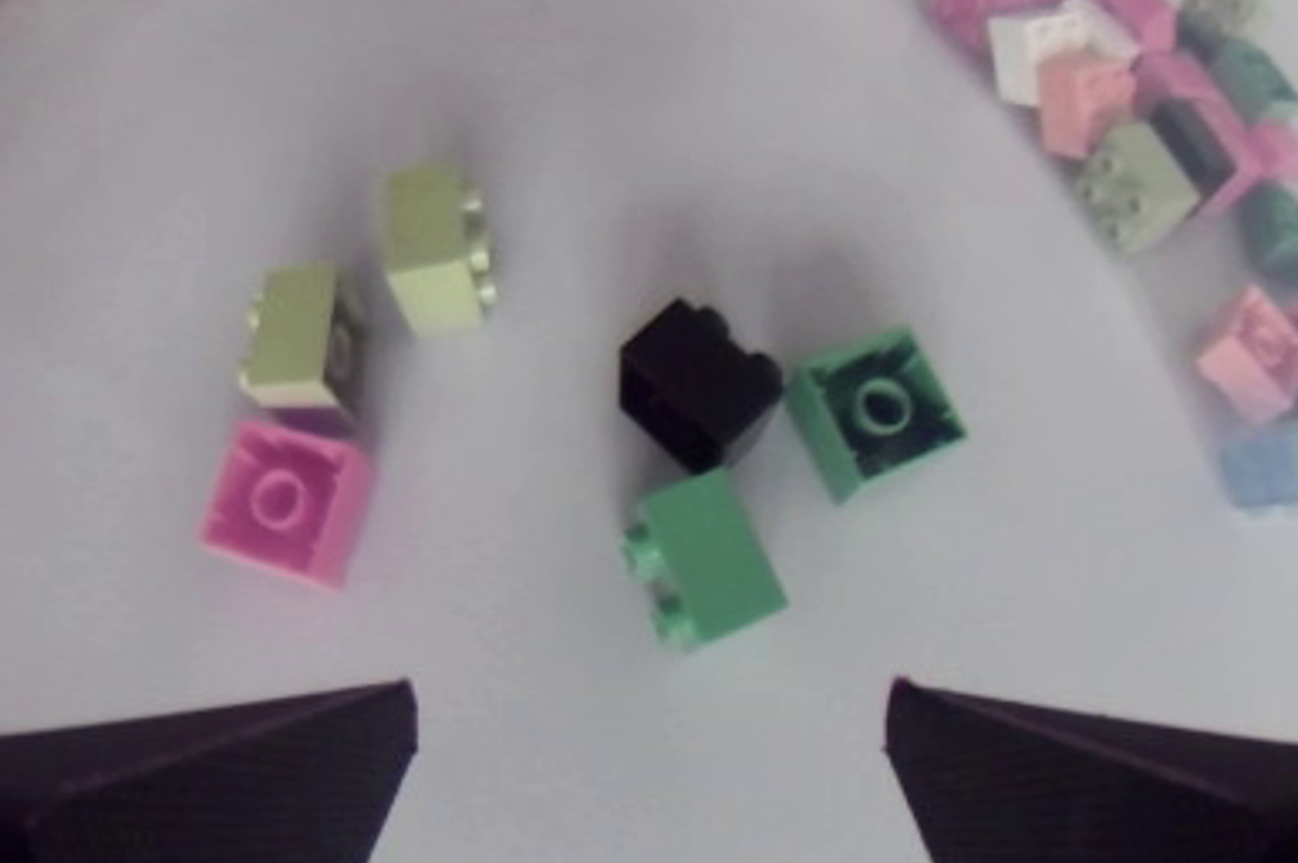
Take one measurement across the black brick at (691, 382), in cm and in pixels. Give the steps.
Real size ≈ 3.2 cm
Edge pixels: (637, 333), (747, 433)
Apparent size = √((747 − 637)² + (433 − 333)²) = 149 px
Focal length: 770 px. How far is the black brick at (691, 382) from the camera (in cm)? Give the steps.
Depth = focal length × real size / apparent size = 770 × 3.2 / 149 = 16.5 cm
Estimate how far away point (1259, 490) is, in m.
0.180
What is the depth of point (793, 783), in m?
0.168
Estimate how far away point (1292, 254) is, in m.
0.202
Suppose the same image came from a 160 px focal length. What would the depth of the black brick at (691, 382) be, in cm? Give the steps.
Depth = focal length × real size / apparent size = 160 × 3.2 / 149 = 3.4 cm
